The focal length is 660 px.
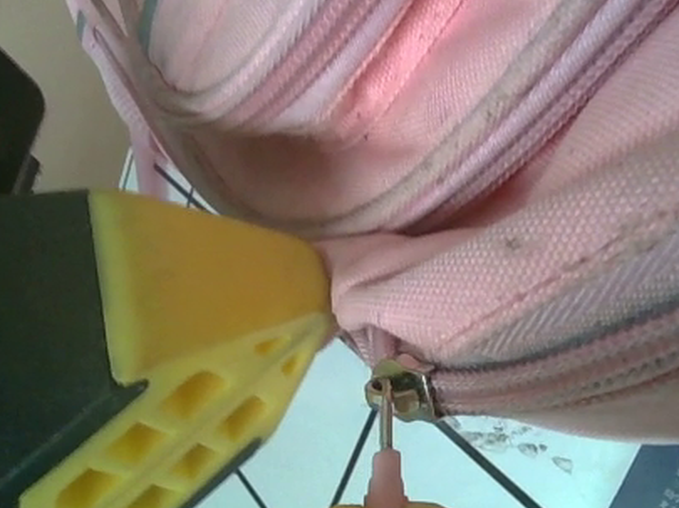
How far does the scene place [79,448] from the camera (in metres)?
0.094

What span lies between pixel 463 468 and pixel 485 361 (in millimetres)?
140

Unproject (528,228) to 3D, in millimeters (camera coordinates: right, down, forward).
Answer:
(26, -3, 91)

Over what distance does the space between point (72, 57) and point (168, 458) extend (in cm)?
43.8

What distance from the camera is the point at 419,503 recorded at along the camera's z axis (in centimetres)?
8.8

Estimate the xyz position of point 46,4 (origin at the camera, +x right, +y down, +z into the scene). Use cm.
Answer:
(-19.6, -16.7, 46.4)

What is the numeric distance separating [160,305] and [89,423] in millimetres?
19

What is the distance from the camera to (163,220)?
0.353 ft

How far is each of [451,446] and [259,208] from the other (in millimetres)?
125

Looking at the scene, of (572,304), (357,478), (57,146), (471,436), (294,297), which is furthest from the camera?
(57,146)

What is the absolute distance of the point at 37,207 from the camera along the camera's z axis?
0.108 m

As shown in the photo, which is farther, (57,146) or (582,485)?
(57,146)

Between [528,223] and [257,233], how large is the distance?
0.047 metres

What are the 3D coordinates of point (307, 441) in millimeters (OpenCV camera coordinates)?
(-14, 84, 293)

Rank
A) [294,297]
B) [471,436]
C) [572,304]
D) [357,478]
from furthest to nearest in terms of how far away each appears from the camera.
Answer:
[357,478] > [471,436] > [294,297] > [572,304]

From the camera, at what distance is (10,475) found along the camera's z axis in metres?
0.090

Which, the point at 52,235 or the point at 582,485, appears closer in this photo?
the point at 52,235

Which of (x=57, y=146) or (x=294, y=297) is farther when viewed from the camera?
(x=57, y=146)

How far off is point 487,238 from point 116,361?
0.055 m

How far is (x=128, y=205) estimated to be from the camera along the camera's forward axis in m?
0.106

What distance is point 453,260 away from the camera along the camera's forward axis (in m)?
0.099

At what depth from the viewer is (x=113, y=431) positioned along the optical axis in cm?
9.7

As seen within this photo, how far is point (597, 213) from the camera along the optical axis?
0.084 metres
